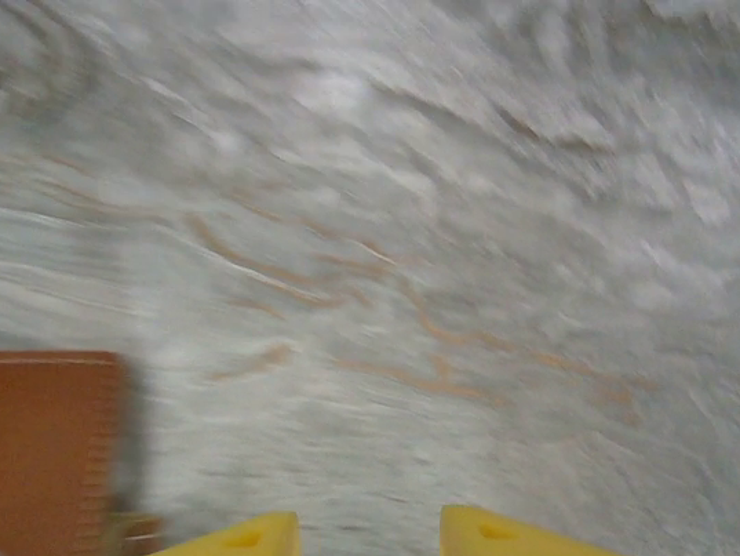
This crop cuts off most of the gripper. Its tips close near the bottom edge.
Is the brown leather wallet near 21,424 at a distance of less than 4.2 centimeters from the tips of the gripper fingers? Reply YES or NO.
NO
